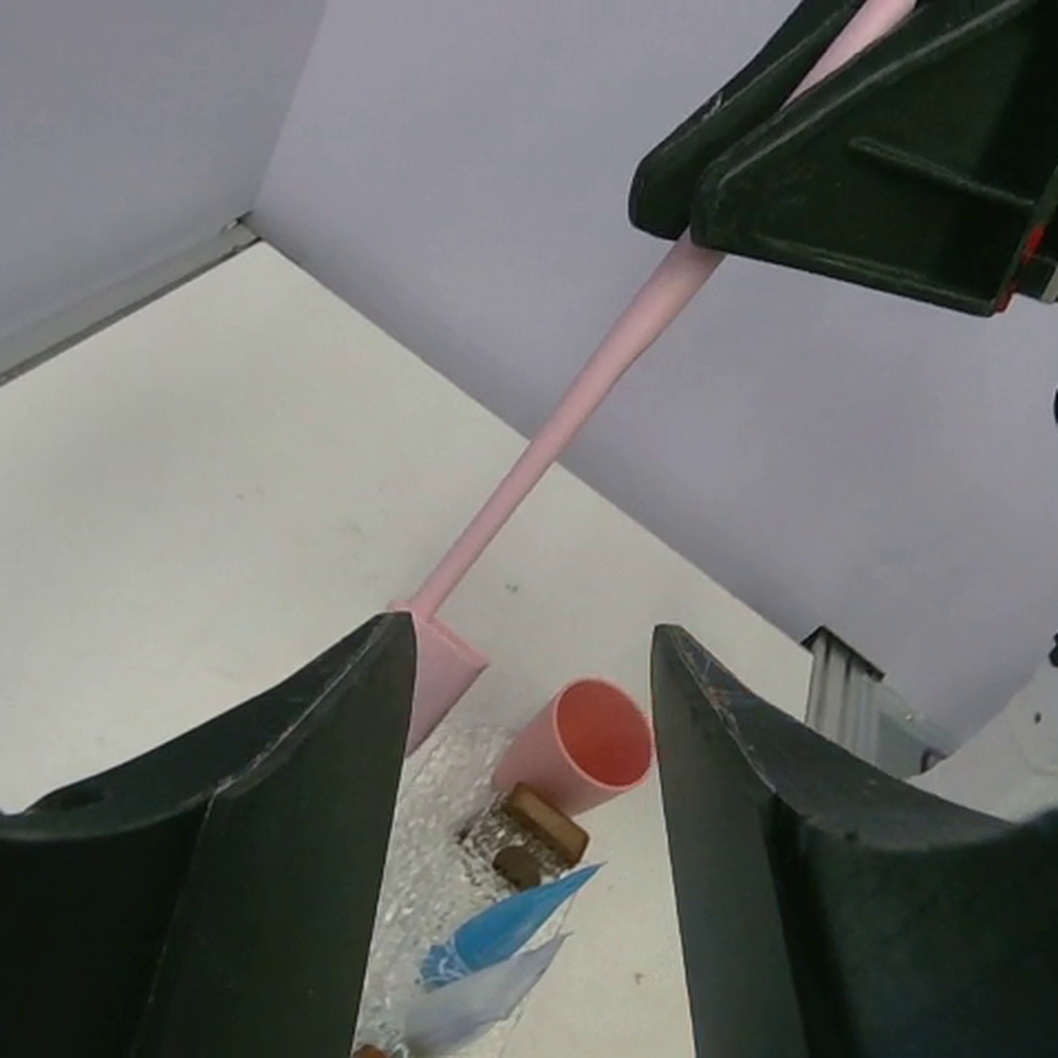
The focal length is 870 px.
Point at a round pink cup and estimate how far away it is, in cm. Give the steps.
Location: (594, 726)
Endpoints: (543, 794), (634, 703)
Apparent size = sqrt((634 - 543)^2 + (794 - 703)^2) = 129 px
Physical size ≈ 8.7 cm
Distance = focal length * physical size / apparent size = 870 * 8.7 / 129 = 58.7 cm
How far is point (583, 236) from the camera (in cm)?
78.6
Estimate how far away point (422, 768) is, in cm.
59.9
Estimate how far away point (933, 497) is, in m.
0.826
